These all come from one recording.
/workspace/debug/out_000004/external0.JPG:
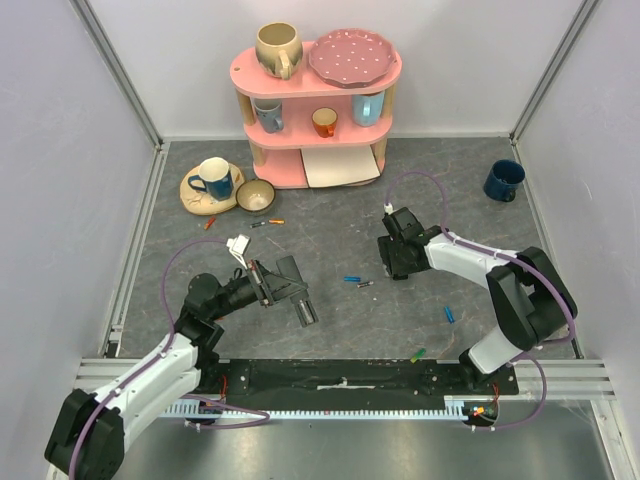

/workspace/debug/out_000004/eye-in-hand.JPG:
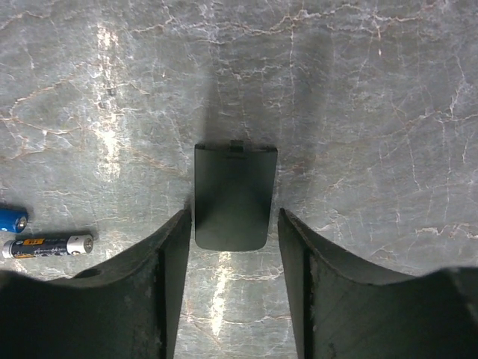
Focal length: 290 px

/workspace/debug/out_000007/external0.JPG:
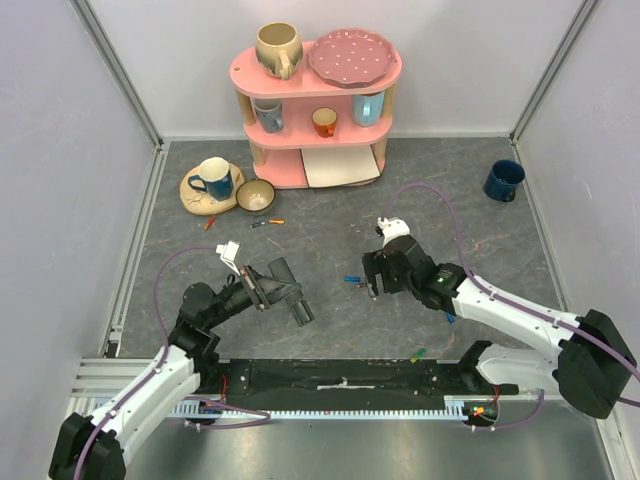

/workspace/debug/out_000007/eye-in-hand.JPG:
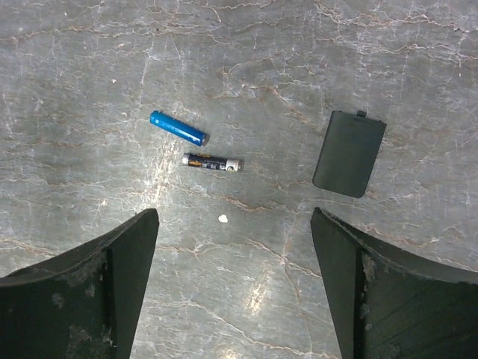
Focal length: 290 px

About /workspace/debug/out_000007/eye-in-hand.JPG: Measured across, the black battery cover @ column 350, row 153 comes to 3.8 cm.
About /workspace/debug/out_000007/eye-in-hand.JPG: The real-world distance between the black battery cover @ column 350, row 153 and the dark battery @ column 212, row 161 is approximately 9.9 cm.
